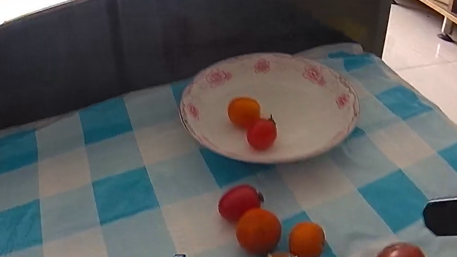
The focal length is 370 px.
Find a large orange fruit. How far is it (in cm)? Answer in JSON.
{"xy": [258, 230], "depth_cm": 26.4}
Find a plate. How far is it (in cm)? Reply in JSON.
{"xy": [332, 142], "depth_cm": 32.2}
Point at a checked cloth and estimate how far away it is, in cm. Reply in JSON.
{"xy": [115, 192], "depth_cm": 32.5}
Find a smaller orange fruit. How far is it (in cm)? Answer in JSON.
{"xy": [306, 241], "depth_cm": 25.8}
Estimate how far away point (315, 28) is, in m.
0.455
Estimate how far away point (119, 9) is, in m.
0.338
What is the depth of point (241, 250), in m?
0.281
